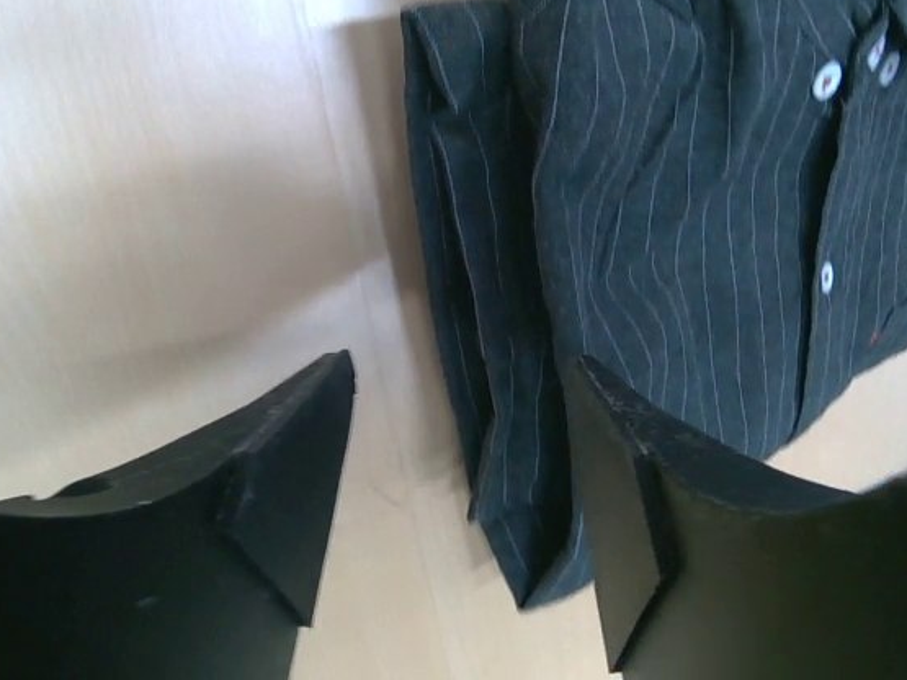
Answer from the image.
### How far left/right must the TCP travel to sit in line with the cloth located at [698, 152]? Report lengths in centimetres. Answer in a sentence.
Compared with the fingertips, the cloth located at [698, 152] sits off to the side by 7.1 cm to the right.

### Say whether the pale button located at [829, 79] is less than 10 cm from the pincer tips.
no

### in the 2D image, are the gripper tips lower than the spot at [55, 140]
Yes.

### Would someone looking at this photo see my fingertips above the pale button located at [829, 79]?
No.

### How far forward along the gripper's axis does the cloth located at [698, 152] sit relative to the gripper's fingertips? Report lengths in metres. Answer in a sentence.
Ignoring sideways offset, the cloth located at [698, 152] is ahead of the fingertips along the tool axis by 0.072 m.

